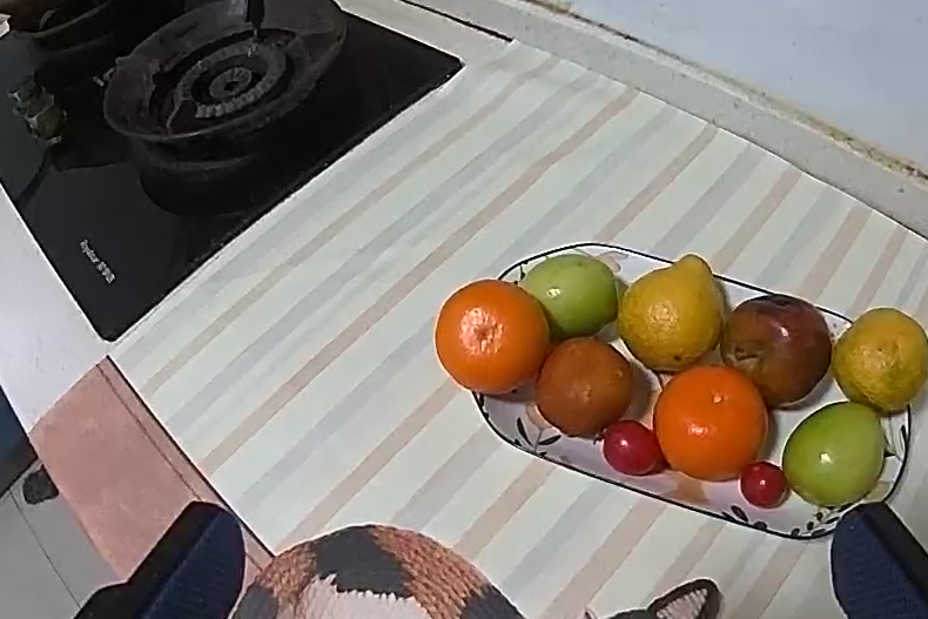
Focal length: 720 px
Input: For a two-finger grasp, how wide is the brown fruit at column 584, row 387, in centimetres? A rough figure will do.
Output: 5 centimetres
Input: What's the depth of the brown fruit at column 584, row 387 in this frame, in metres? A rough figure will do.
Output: 0.38 metres
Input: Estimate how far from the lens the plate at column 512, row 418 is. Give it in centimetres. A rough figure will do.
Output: 42 centimetres
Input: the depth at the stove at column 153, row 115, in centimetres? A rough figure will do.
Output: 60 centimetres
